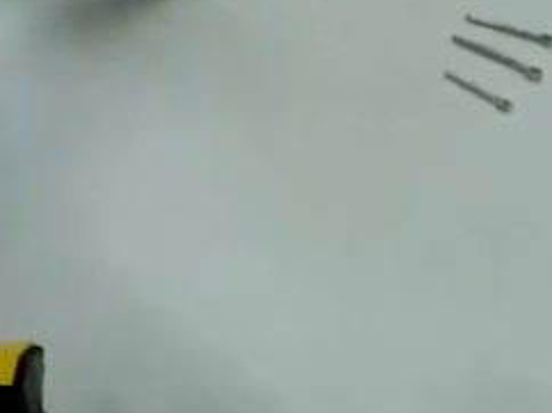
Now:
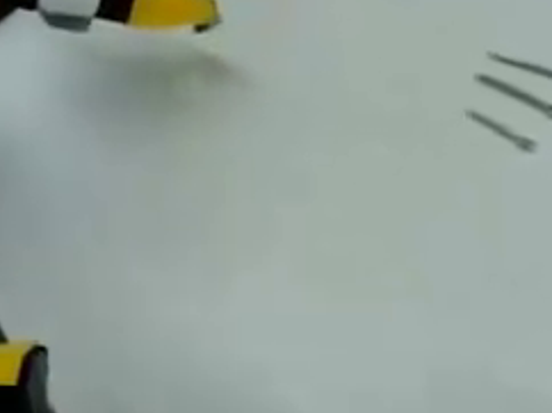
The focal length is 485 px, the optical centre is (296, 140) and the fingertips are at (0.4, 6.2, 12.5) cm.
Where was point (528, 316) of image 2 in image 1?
[512, 287]
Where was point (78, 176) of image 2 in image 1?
[50, 147]
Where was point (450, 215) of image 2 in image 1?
[430, 179]
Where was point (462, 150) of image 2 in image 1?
[441, 113]
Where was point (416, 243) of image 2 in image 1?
[396, 208]
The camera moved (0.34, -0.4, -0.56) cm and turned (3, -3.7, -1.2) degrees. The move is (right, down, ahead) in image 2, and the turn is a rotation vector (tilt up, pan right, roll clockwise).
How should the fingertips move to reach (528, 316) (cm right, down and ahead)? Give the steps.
Same point in image 1: (512, 287)
Lens distortion: too large to triangulate
Depth: about 15.9 cm
Right of the camera: about 8.7 cm
Down from the camera: about 6.6 cm
From the fingertips = (right, down, depth) - fingertips = (8.7, 6.6, 15.9) - (0.4, 6.2, 12.5) = (8.3, 0.4, 3.4) cm
Would the fingertips close on that exact spot? no
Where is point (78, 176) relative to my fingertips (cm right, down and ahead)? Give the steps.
Same point in image 1: (50, 147)
Lens distortion: too large to triangulate
Depth: about 26.7 cm
Right of the camera: about -13.0 cm
Down from the camera: about 2.2 cm
From the fingertips = (right, down, depth) - fingertips = (-13.0, 2.2, 26.7) - (0.4, 6.2, 12.5) = (-13.4, -4.0, 14.2) cm
Would the fingertips close on that exact spot? no
